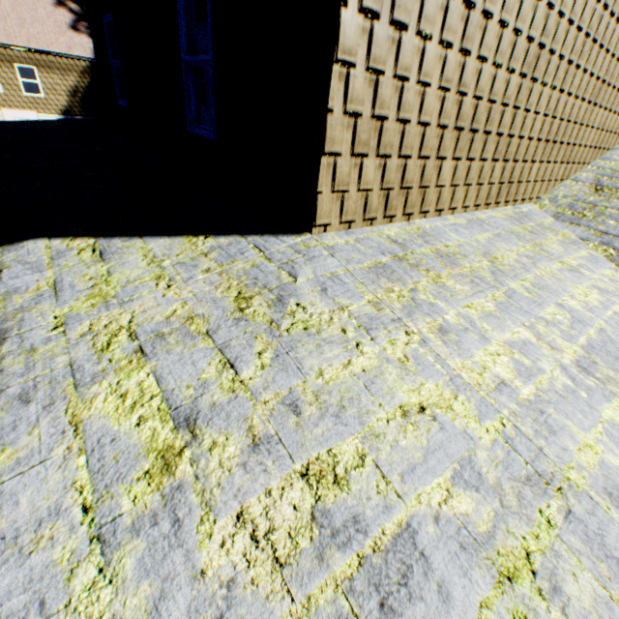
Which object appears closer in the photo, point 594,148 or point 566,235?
point 566,235

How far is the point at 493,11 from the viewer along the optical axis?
110 inches

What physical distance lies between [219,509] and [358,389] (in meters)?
0.87

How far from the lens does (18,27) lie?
18906 mm

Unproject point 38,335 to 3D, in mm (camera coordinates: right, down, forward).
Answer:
(-1697, 160, 1936)

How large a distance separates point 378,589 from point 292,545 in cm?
33

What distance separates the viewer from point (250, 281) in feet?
7.54

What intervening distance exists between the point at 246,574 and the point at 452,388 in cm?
142

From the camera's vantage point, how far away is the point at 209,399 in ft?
5.00

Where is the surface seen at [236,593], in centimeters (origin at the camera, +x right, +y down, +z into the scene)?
(-24, 92, 100)

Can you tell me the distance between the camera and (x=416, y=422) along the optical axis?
163cm

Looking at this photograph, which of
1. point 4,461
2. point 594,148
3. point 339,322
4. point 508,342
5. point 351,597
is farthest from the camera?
point 594,148

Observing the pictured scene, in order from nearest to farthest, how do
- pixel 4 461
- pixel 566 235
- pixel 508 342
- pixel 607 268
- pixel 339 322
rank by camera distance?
pixel 4 461
pixel 339 322
pixel 508 342
pixel 607 268
pixel 566 235

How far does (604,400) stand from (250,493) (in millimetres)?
2410

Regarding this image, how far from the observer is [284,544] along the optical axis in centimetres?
112

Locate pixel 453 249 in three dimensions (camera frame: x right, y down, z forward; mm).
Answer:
(1546, -651, 3332)

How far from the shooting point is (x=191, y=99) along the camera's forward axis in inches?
169

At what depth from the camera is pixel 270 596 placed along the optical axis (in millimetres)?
1013

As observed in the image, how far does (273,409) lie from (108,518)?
2.39 feet

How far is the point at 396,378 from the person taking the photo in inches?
71.6

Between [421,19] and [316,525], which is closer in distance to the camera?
[316,525]

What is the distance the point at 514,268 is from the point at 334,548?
3321 millimetres

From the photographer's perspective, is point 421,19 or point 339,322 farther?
point 421,19
